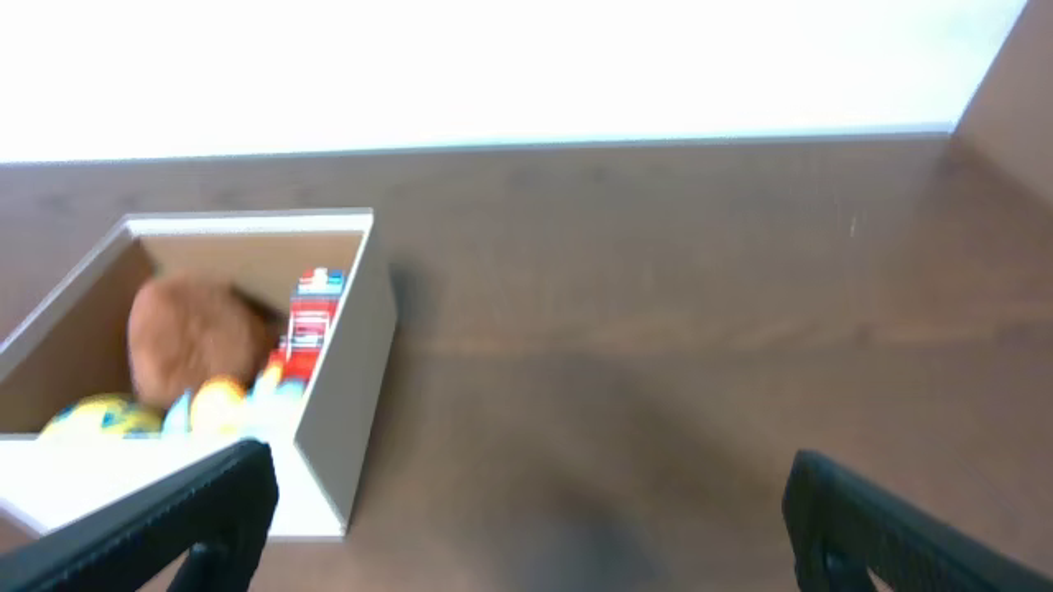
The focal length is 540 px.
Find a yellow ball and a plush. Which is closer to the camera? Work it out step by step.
Yellow ball: at (104, 416), depth: about 29.7 cm
Plush: at (199, 331), depth: about 33.6 cm
Comparison: 29.7 < 33.6
Answer: yellow ball
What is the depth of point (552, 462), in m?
0.345
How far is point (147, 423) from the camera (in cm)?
31.1
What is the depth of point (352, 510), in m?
0.324
